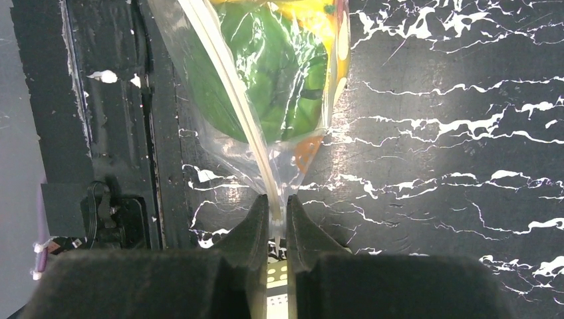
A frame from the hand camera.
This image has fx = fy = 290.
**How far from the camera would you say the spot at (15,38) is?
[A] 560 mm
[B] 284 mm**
[B]

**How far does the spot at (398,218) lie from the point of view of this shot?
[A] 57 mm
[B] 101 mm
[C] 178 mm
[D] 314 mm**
[D]

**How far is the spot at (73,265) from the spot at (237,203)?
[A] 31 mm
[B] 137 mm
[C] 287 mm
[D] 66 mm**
[C]

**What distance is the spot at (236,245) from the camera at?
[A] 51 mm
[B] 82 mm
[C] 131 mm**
[B]

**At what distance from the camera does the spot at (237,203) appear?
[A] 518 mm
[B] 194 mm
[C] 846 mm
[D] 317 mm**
[D]

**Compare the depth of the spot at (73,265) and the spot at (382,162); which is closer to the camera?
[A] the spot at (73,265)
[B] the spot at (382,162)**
[A]

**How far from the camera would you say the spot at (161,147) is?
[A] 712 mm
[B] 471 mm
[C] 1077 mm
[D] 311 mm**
[D]

